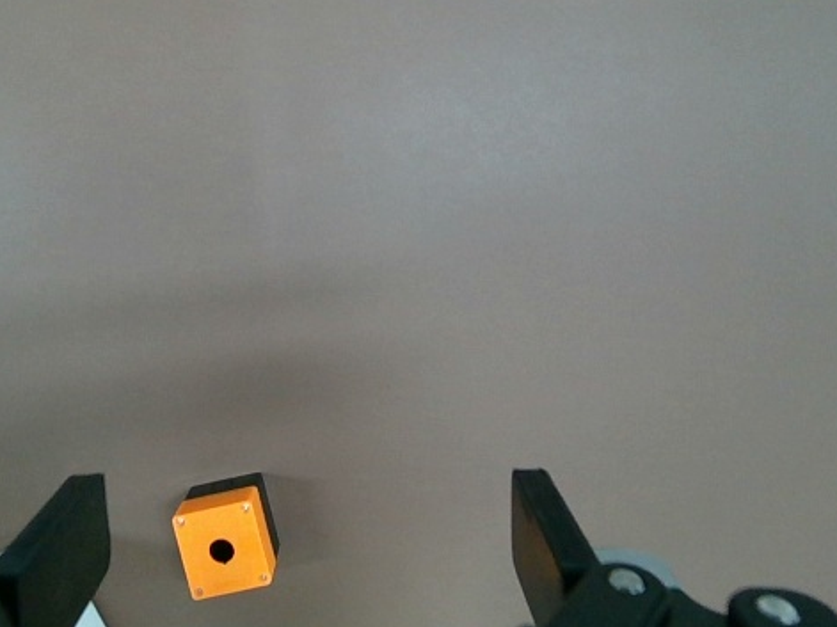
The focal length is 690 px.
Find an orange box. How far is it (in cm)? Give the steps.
Position in the image: (223, 523)
Edge pixels: (213, 483), (240, 590)
Span in pixels = sqrt((240 - 213)**2 + (590 - 483)**2) = 110 px
True span ~ 9.5 cm
Depth = focal length * true span / span in pixels = 690 * 9.5 / 110 = 59.6 cm
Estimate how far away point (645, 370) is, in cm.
63.8
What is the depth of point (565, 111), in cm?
62.3
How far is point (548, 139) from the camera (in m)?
0.62
